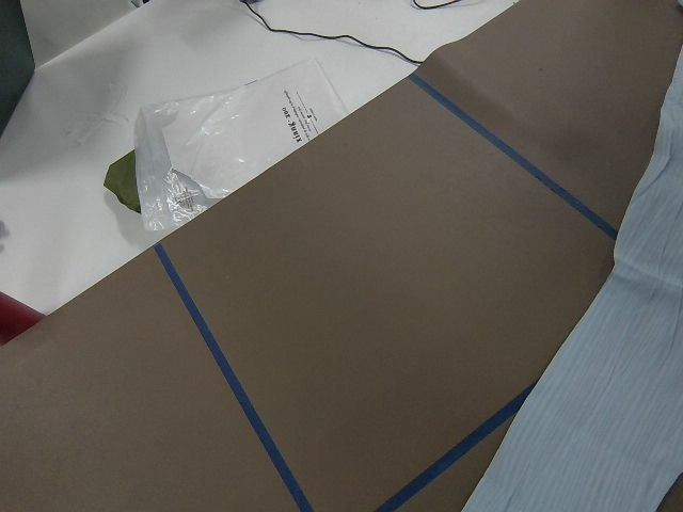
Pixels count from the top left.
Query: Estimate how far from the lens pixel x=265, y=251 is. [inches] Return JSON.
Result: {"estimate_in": 23.0}
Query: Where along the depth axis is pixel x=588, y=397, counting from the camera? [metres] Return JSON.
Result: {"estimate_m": 0.438}
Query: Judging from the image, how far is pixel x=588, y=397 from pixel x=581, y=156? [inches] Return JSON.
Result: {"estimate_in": 10.7}
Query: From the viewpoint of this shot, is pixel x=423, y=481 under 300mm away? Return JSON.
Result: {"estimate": false}
